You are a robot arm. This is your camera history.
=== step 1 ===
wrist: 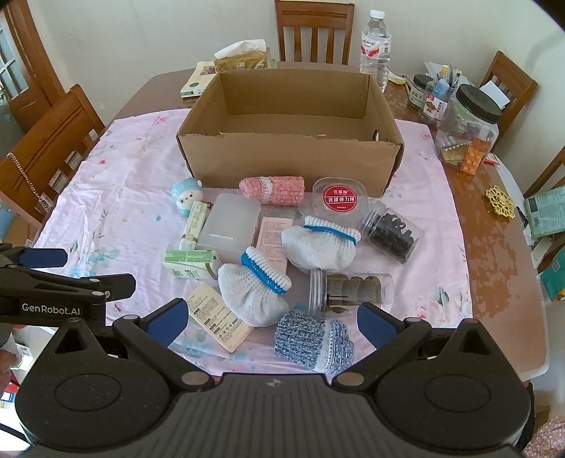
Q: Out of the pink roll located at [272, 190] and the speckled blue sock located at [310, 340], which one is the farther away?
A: The pink roll, it's more distant.
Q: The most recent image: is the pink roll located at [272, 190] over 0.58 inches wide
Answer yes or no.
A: Yes.
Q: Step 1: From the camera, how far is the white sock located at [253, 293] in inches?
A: Around 10.4 inches.
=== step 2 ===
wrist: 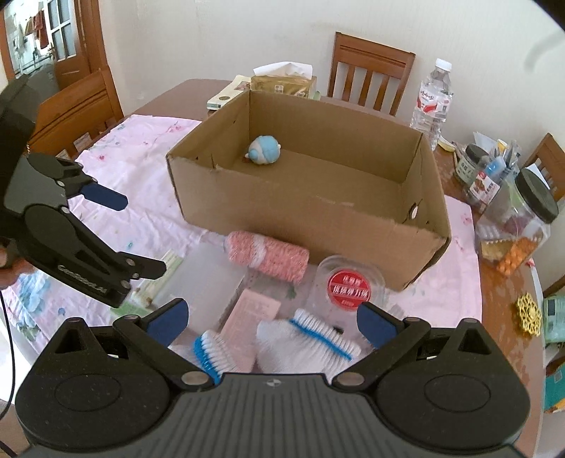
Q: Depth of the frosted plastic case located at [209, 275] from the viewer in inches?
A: It's 9.8 inches away.
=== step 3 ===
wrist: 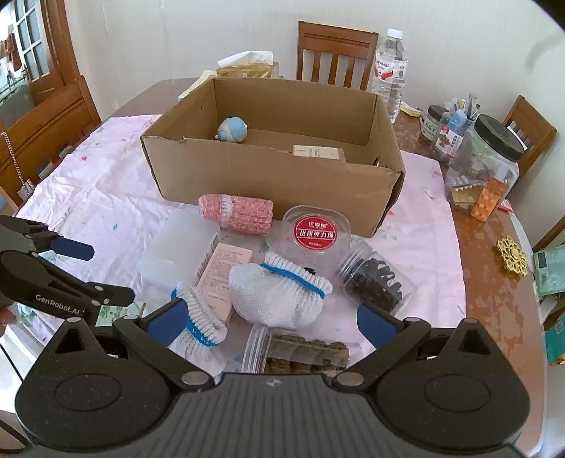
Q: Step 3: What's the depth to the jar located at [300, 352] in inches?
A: Looks like 7.6 inches.
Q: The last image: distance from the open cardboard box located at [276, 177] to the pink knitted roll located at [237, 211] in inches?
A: About 2.1 inches, straight-line.
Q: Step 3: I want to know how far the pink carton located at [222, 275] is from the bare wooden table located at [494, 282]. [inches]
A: Roughly 14.3 inches.
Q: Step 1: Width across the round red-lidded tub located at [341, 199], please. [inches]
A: Maybe 2.9 inches.
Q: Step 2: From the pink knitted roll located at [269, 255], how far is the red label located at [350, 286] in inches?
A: Roughly 3.3 inches.
